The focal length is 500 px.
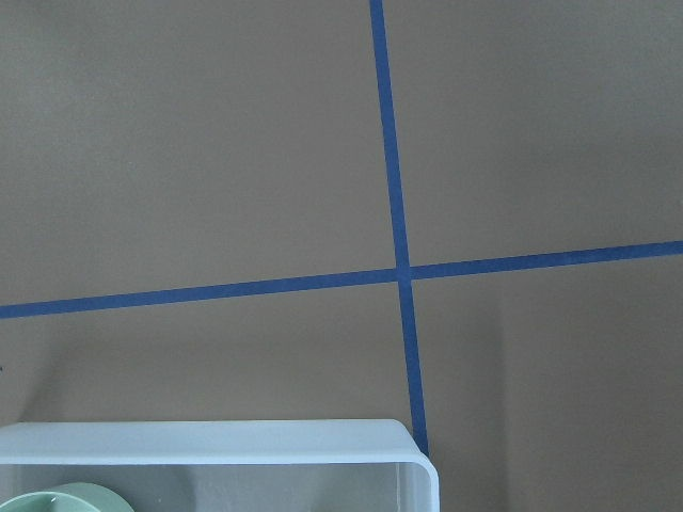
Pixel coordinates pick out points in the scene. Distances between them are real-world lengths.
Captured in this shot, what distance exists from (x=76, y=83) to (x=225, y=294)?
205mm

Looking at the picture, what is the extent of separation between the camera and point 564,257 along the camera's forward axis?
1.186ft

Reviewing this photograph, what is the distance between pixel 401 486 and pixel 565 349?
0.155m

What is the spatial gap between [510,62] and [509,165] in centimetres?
7.8

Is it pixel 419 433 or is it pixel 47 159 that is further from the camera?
pixel 47 159

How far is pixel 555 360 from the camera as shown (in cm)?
35.9

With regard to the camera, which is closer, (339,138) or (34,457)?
(34,457)

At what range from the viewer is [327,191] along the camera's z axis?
37.4 centimetres

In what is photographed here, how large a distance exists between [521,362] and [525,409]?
0.111ft

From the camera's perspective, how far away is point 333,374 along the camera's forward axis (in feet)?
1.206

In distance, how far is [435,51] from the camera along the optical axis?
374 mm

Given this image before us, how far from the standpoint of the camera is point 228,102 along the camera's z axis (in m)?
0.381

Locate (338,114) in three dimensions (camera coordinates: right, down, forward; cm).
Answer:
(-0.2, -10.9, 37.6)

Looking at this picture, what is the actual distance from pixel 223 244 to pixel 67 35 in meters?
0.210

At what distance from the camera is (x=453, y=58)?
37.3cm

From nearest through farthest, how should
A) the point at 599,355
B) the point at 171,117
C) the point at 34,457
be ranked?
the point at 34,457, the point at 599,355, the point at 171,117

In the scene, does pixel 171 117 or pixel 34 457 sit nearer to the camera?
pixel 34 457

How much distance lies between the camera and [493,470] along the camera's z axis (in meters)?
0.358

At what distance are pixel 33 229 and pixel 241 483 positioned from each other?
0.252 meters

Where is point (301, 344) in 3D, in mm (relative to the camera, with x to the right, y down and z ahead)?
(-30, 63, 370)

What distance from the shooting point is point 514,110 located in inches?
14.51

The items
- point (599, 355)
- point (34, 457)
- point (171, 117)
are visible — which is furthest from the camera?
point (171, 117)

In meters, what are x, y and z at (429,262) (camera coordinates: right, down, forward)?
(0.065, 0.003, 0.367)
